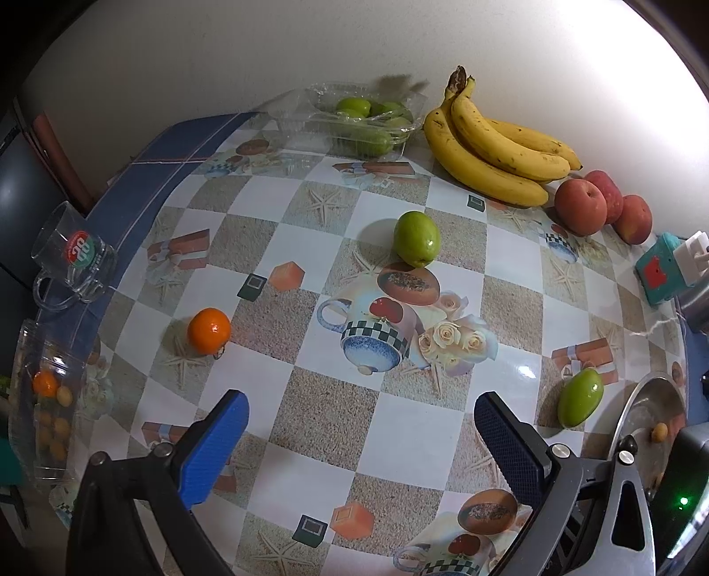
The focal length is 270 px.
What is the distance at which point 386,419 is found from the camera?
18.4cm

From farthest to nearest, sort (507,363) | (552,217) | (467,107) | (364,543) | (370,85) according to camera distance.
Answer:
(370,85) > (552,217) > (467,107) > (507,363) > (364,543)

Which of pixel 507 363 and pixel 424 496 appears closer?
pixel 424 496

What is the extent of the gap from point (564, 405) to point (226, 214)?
0.370 m

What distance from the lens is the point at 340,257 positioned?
0.779ft

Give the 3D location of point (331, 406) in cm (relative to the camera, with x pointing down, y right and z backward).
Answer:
(6.8, -2.0, -18.8)

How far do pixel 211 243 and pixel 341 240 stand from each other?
0.449 ft

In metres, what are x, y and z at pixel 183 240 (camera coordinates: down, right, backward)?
(-0.080, -0.195, -0.249)

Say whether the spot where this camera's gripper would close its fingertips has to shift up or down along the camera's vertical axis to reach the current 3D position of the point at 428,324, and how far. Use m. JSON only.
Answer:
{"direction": "up", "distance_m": 0.025}

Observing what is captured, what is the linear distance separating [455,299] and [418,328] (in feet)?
0.146

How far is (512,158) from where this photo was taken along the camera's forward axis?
0.226m

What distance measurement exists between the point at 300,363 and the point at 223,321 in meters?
0.068

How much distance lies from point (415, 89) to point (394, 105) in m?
0.054

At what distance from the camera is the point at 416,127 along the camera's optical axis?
0.243 meters

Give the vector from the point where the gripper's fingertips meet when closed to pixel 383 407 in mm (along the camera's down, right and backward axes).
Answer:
(34, 18, -58)

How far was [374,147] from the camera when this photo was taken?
0.277m

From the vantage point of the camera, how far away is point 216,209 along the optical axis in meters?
0.260

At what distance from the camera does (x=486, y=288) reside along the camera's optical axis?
22.5cm

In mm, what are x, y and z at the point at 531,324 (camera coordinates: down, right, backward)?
(11, 155, -211)

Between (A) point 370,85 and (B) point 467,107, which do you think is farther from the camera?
(A) point 370,85

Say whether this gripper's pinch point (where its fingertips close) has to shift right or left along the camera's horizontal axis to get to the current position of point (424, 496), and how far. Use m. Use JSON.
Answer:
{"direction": "right", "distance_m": 0.048}

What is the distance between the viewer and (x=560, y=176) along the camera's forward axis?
22.6 cm

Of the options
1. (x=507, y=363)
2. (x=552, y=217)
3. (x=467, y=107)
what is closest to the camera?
(x=507, y=363)

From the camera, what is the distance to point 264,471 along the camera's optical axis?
0.167 m

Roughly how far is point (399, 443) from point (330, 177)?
27.0 cm

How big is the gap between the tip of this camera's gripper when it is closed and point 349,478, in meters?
0.090

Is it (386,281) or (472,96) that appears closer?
(386,281)
